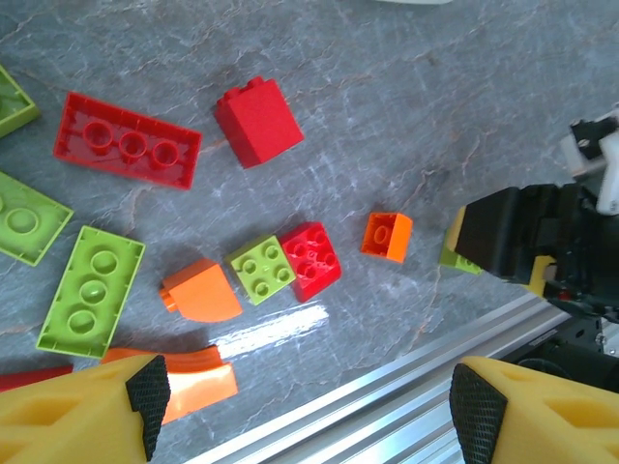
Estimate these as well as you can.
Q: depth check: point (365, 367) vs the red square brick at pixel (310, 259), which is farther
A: Point (365, 367)
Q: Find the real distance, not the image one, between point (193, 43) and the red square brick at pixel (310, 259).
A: 14.8 centimeters
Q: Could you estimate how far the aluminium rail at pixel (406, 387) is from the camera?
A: 31.3 centimeters
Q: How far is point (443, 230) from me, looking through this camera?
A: 32.2 centimeters
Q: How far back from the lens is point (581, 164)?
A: 24.8 centimeters
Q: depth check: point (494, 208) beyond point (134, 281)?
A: Yes
